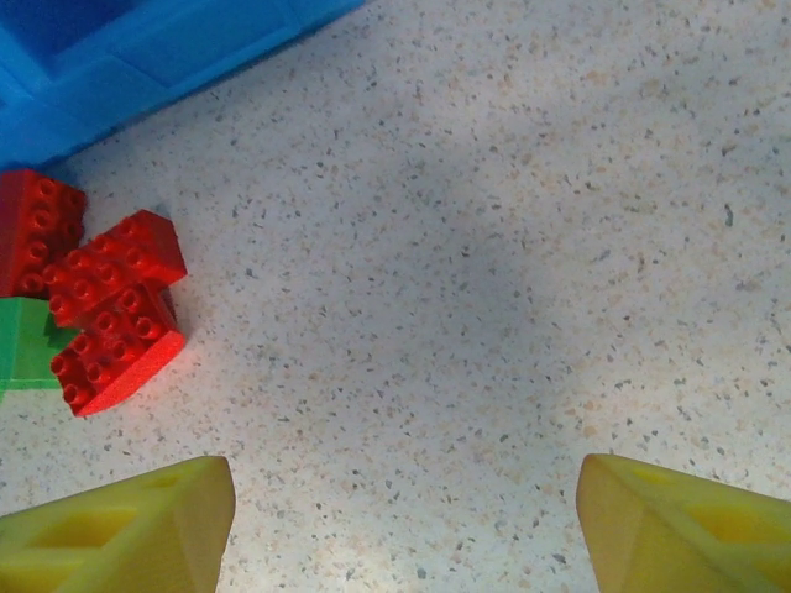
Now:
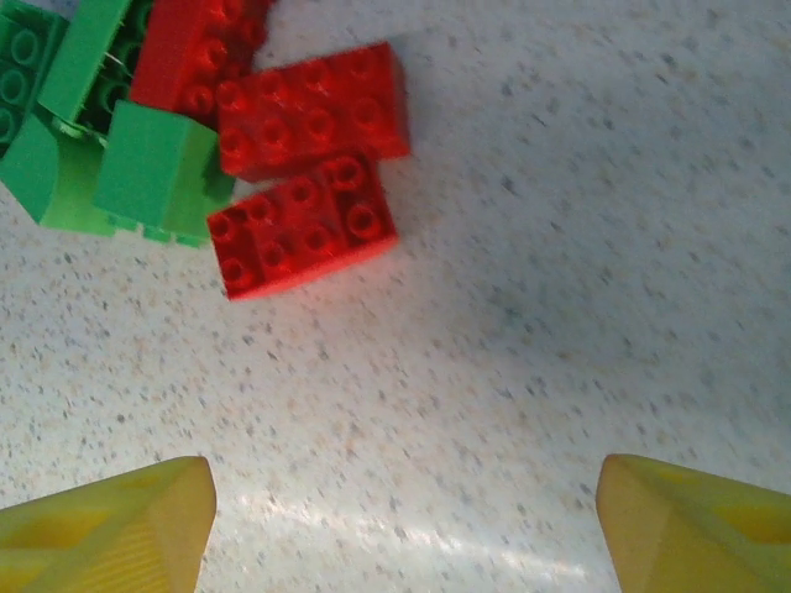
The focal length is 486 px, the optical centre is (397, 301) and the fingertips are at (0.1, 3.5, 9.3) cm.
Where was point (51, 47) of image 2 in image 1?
out of view
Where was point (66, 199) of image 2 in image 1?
out of view
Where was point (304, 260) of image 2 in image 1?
[119, 368]
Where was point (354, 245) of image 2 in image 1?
[148, 346]
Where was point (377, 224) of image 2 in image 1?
[156, 326]
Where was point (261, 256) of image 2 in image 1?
[87, 375]
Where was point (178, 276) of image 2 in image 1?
[51, 416]
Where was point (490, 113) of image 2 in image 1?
[228, 231]
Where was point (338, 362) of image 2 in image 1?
[172, 440]
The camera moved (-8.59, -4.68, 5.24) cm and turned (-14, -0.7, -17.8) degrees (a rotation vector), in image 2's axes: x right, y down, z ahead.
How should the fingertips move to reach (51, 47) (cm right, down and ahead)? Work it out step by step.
Same point in image 1: out of view, so can't triangulate
Depth ≈ 18.4 cm
Right of the camera ≈ -13.3 cm
Down from the camera ≈ -9.8 cm
From the fingertips = (right, down, depth) − fingertips = (-13.3, -9.8, 18.4) − (0.1, 3.5, 9.3) = (-13.4, -13.3, 9.1) cm
Is that point where the fingertips would close? no
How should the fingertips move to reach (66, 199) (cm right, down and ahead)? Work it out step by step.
Same point in image 1: out of view, so can't triangulate
Depth ≈ 17.7 cm
Right of the camera ≈ -12.2 cm
Down from the camera ≈ -3.8 cm
From the fingertips = (right, down, depth) − fingertips = (-12.2, -3.8, 17.7) − (0.1, 3.5, 9.3) = (-12.3, -7.3, 8.4) cm
Is that point where the fingertips would close? no
